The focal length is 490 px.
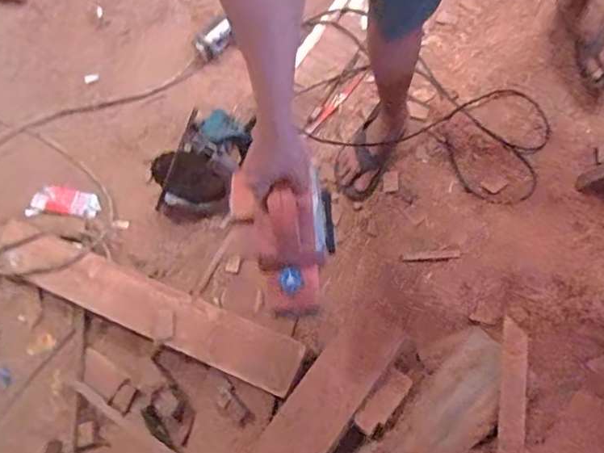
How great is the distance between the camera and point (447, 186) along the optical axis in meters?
1.184

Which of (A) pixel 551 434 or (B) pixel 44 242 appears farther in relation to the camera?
(B) pixel 44 242

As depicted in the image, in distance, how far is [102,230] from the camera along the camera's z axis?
126.7 centimetres

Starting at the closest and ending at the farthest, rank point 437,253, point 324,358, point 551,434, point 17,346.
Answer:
point 551,434 < point 324,358 < point 437,253 < point 17,346

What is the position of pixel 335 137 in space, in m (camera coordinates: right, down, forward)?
(0.089, -0.230, 1.272)

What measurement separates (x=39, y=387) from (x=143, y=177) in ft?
1.800

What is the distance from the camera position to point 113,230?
126.9 cm

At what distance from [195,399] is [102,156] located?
2.270ft

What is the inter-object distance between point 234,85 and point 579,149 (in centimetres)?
91.2

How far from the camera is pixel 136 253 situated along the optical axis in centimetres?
124.3

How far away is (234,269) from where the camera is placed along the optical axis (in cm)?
117.4

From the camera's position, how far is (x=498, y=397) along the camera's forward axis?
78.8cm

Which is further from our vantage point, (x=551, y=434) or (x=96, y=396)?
(x=96, y=396)

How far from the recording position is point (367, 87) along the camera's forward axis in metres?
1.294

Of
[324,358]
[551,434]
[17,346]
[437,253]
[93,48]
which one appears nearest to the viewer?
[551,434]

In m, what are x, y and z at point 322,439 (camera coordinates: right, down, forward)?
(0.040, 0.385, 0.904)

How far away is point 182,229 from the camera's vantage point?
125.2 cm

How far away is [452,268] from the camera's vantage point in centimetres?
109.3

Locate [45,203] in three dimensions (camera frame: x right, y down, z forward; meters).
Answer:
(-0.645, -0.059, 1.324)

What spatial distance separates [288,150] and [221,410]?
66.1 centimetres

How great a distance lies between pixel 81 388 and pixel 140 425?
159 millimetres

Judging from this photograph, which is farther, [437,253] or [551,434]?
[437,253]

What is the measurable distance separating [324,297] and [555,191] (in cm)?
60.8
